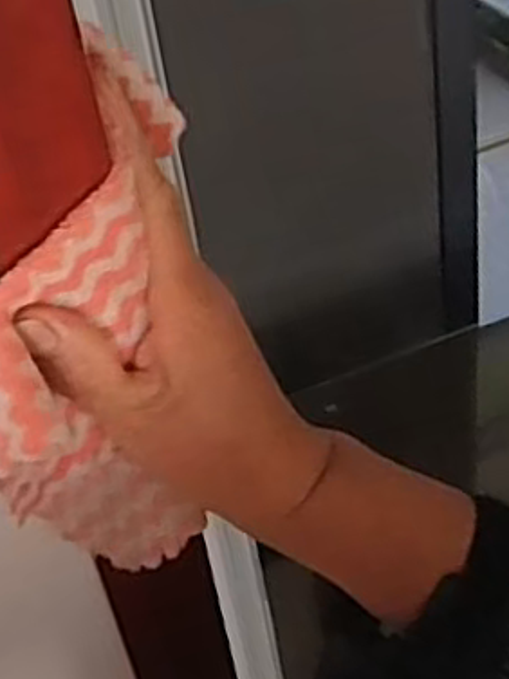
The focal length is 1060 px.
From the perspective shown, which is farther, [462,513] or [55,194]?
[462,513]

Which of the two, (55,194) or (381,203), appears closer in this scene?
(55,194)

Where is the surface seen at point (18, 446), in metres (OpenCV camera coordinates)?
(-0.073, 0.034, 0.336)

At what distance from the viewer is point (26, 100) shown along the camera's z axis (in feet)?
1.046

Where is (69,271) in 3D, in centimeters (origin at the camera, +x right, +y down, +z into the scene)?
(-6.0, -2.2, 34.8)

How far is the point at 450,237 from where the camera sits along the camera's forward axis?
175.1cm

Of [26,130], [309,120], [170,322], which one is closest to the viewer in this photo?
[26,130]

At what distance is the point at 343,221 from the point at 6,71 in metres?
1.463

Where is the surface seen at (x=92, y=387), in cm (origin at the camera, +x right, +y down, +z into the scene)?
(-5.4, 1.6, 36.1)

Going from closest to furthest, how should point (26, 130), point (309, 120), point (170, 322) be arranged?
point (26, 130), point (170, 322), point (309, 120)

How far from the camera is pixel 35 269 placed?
344mm

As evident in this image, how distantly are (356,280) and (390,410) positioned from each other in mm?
266

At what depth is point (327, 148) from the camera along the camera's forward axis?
66.43 inches

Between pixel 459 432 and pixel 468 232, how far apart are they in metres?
0.377

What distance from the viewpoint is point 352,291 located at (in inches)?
71.51

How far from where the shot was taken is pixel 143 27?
0.563m

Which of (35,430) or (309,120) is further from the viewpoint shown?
(309,120)

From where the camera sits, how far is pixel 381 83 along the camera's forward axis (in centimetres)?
160.6

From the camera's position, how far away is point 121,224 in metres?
0.350

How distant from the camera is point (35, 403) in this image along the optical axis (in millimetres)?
336

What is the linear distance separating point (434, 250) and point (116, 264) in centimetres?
144.2

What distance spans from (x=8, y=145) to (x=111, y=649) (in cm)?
23.9

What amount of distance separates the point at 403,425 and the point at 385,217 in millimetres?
398
